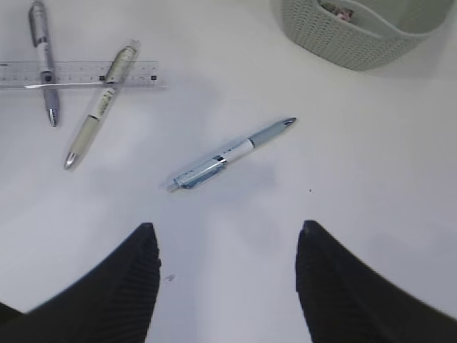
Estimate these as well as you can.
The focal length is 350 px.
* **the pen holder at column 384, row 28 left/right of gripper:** right
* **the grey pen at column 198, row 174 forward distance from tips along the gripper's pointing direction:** 19 cm
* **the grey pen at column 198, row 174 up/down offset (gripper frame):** down 8 cm
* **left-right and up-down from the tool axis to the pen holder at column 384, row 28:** right 14 cm; up 5 cm
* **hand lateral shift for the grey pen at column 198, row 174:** left 2 cm
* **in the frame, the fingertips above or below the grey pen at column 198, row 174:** below
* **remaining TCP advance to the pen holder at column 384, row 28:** 21 cm
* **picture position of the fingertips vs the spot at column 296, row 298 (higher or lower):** higher
